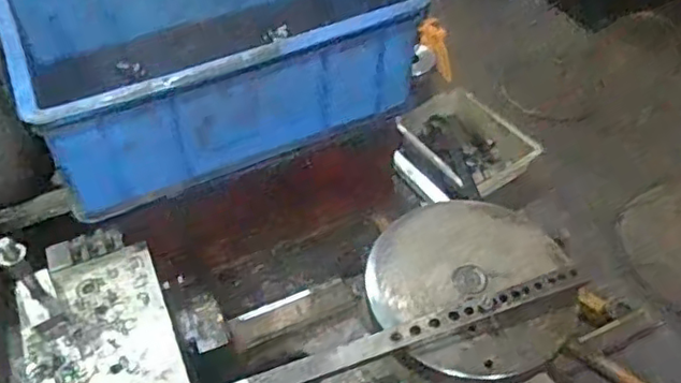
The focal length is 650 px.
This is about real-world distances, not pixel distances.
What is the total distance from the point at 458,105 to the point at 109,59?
494 millimetres

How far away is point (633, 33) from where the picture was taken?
1728mm

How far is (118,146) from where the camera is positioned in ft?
2.015

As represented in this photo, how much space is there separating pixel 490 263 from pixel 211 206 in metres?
0.348

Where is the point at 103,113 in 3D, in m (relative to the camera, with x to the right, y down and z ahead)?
(-0.217, -0.072, 0.591)

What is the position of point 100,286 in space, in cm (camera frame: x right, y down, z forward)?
(-20.6, 8.2, 55.2)

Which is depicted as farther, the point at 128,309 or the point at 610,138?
the point at 610,138

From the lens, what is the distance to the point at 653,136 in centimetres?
173.3

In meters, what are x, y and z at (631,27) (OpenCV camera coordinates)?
(0.770, -0.435, 1.718)

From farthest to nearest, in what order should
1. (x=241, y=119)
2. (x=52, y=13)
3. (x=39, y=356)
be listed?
(x=52, y=13) → (x=241, y=119) → (x=39, y=356)

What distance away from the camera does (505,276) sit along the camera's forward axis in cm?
61.2

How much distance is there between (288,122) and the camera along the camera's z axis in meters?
0.688

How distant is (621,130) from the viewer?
1.798m

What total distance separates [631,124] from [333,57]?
4.491ft

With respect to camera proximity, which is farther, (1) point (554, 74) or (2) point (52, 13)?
(1) point (554, 74)

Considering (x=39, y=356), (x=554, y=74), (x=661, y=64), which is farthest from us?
(x=554, y=74)

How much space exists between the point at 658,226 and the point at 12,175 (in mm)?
1600

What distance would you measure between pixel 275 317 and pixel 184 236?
0.217 meters

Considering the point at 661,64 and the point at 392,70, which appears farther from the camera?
the point at 661,64

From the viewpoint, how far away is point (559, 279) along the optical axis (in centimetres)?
60.0

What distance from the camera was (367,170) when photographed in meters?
0.819

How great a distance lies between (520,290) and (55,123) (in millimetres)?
440

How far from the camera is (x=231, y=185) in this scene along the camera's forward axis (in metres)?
0.799
